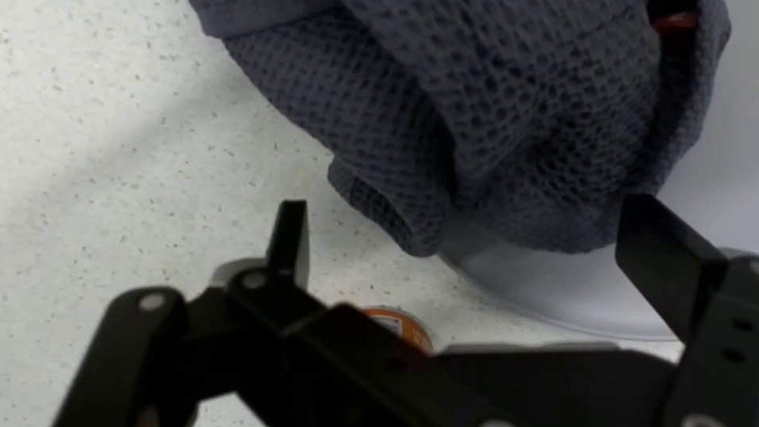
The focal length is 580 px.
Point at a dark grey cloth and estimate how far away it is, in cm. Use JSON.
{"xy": [477, 51], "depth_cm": 13.6}
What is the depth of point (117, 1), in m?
0.237
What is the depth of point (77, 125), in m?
0.262
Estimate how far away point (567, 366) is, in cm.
8.9
